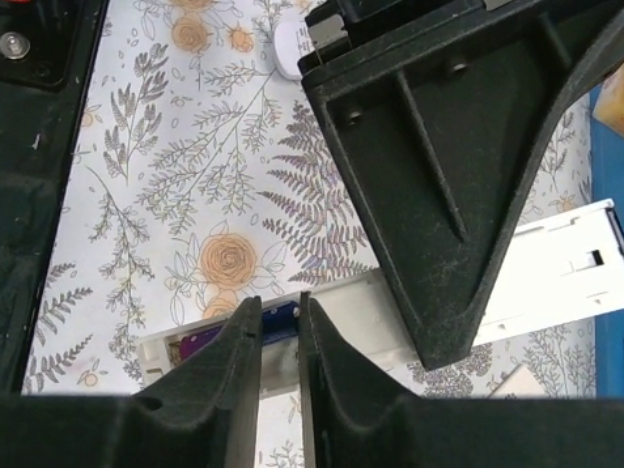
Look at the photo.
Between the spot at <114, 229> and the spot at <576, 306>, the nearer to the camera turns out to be the spot at <576, 306>.
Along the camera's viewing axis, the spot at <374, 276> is 5.9 inches out.
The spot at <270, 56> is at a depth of 15.8 inches.
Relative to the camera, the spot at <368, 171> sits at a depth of 5.7 inches.
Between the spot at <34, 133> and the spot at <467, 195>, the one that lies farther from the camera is the spot at <34, 133>.
